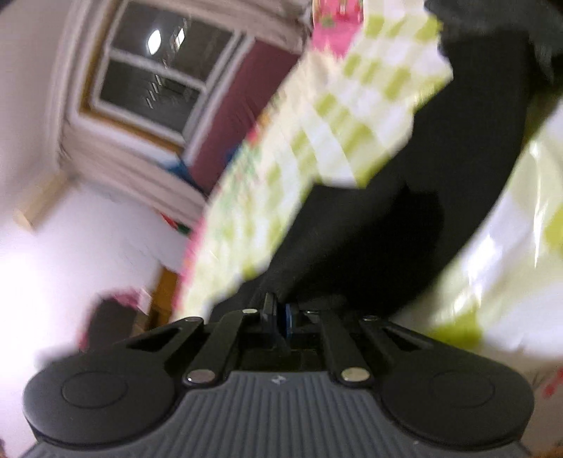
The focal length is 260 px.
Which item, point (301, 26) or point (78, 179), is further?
point (78, 179)

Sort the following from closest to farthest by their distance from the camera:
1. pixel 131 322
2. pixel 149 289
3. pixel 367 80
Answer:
1. pixel 367 80
2. pixel 131 322
3. pixel 149 289

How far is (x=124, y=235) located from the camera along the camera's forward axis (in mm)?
2318

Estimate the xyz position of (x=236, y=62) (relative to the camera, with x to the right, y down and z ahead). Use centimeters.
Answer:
(-34.3, -143.1, 174.2)

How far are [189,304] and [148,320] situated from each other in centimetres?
101.1

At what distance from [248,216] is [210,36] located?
2072 millimetres

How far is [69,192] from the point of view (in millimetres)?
2166

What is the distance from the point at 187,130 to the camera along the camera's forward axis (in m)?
2.355

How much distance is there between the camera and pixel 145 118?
88.40 inches

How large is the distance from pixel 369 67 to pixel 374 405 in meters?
0.490

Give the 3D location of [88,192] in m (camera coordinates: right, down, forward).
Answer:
(-2.133, -0.532, 2.310)

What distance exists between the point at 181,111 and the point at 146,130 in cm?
45.1

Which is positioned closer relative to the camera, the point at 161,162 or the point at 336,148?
the point at 336,148

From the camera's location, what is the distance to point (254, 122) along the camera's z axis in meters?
2.015

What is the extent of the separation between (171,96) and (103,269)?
176.8cm

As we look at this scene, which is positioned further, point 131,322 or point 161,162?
point 161,162

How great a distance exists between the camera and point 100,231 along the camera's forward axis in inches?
85.61

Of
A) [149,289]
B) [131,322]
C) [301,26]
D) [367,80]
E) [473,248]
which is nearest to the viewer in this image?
[473,248]

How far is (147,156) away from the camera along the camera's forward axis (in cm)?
237.5

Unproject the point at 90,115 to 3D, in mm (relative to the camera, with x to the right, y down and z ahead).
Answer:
(-2004, -1316, 1994)

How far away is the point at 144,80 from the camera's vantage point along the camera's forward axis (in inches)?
76.92

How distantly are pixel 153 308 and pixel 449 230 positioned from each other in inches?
73.43

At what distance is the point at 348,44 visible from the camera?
18.01 inches
